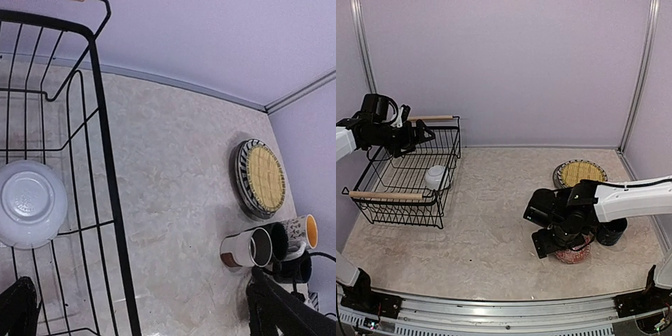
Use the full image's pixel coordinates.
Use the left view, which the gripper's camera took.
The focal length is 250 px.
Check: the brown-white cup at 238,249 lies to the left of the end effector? no
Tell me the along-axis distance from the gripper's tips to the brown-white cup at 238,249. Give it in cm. 25.3 centimetres
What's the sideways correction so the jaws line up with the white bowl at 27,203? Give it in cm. left 12.0 centimetres
